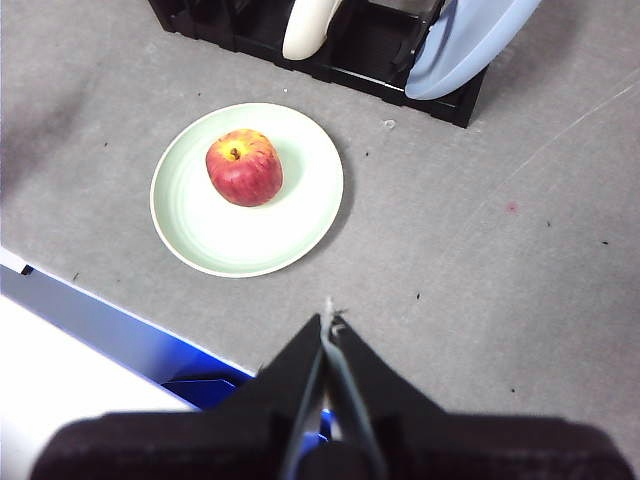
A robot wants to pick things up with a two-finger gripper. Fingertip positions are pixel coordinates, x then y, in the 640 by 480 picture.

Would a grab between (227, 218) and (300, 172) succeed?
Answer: No

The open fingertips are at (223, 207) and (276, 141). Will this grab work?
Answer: Yes

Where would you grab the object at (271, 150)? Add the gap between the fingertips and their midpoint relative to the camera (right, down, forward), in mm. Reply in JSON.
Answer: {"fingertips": [[204, 190], [286, 151]], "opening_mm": 90, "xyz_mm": [-82, -67, 449]}

